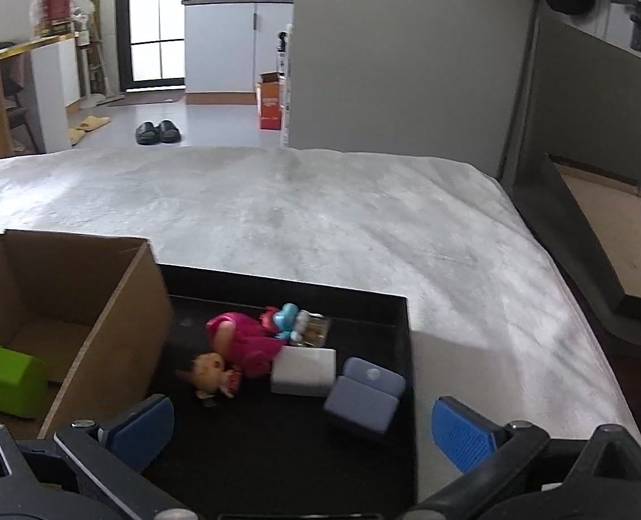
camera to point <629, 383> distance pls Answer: 465 mm
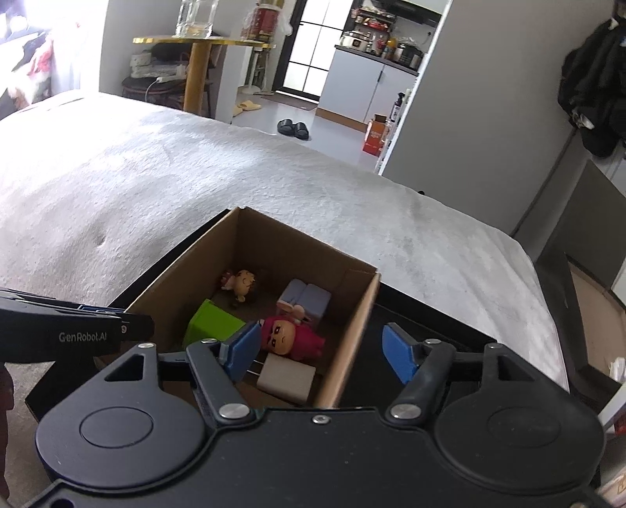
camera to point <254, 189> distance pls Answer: 519 mm
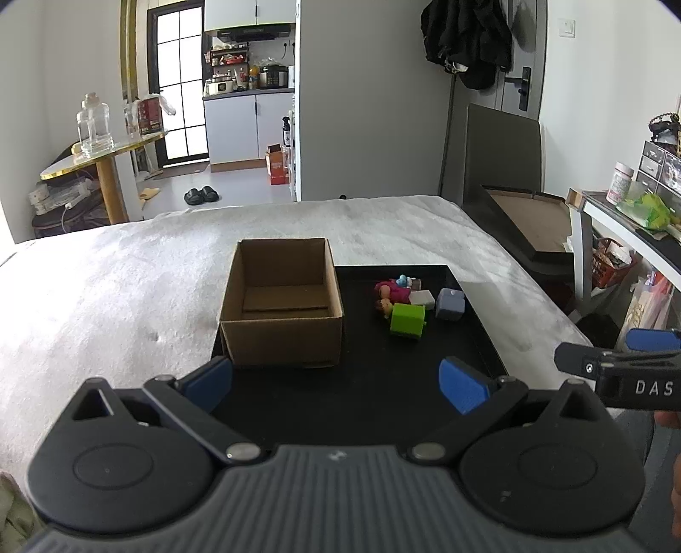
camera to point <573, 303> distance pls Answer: 764 mm
